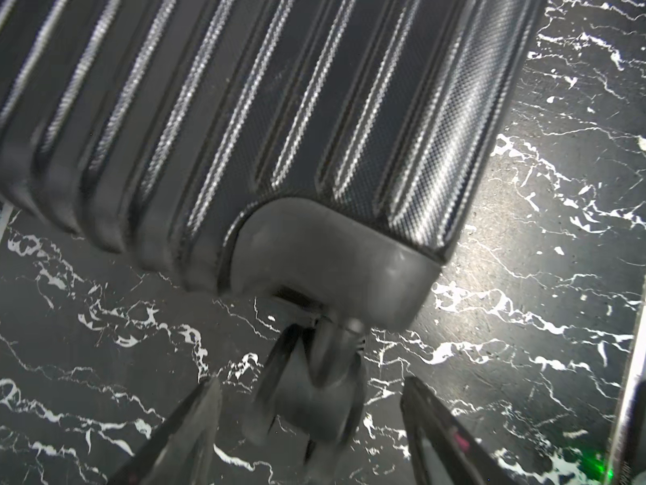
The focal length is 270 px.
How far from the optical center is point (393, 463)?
0.935ft

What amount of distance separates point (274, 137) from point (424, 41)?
0.06 metres

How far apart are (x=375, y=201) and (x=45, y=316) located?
0.41 metres

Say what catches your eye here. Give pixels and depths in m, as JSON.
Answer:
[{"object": "black wheel", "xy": [312, 402], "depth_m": 0.105}]

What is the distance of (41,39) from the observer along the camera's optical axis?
0.10m

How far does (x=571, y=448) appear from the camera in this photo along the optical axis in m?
0.28

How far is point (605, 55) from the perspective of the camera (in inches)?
11.92

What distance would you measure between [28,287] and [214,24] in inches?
15.37

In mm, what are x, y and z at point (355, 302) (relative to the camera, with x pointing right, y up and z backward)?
(11, -19, -92)

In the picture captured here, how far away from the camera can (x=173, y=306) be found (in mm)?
301

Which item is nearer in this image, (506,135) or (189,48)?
(189,48)

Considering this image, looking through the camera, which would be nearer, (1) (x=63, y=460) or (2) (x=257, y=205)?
(2) (x=257, y=205)

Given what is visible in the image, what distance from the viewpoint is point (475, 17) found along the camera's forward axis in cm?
9.2

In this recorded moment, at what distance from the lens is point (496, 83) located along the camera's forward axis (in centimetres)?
9.4

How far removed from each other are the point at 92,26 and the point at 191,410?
0.13 meters

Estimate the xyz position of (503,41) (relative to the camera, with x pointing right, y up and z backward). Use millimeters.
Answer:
(62, 64, -93)

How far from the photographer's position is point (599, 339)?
11.30 inches
